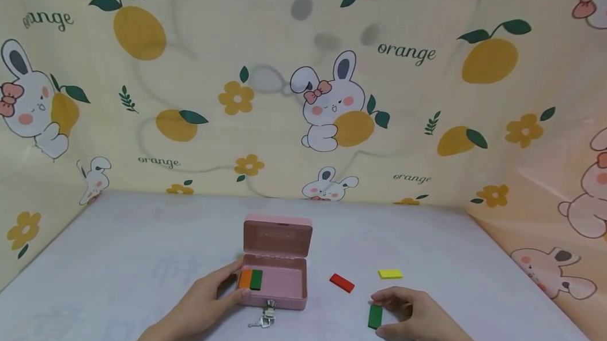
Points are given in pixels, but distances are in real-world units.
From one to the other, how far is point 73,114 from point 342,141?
1.860 ft

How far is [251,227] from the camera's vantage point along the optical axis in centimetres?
53.0

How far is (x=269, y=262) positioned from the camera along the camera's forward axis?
52.5 cm

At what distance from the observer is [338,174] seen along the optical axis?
0.702m

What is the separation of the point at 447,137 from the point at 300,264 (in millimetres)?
447

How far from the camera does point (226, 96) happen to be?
1.755 feet

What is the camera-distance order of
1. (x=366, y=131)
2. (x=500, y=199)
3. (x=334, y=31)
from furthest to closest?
(x=500, y=199)
(x=366, y=131)
(x=334, y=31)

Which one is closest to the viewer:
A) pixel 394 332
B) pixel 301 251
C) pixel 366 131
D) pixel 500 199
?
pixel 394 332

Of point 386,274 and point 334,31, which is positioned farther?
point 386,274

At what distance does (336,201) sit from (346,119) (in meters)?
0.282

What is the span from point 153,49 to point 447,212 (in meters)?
0.806

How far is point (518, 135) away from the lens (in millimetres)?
619

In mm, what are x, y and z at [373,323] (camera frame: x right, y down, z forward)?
(116, 282, 463)

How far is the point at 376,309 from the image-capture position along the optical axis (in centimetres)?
48.6

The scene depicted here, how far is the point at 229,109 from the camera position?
556 millimetres

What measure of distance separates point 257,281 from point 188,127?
1.228 feet

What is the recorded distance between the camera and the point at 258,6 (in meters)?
0.444

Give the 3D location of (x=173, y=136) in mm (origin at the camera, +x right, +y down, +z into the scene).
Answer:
(-285, -83, 585)

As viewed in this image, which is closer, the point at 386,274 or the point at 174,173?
the point at 386,274

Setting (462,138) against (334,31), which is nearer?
(334,31)

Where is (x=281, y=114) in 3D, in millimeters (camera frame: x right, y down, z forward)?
(-47, -129, 574)

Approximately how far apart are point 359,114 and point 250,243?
36.7cm

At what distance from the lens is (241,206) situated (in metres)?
0.712
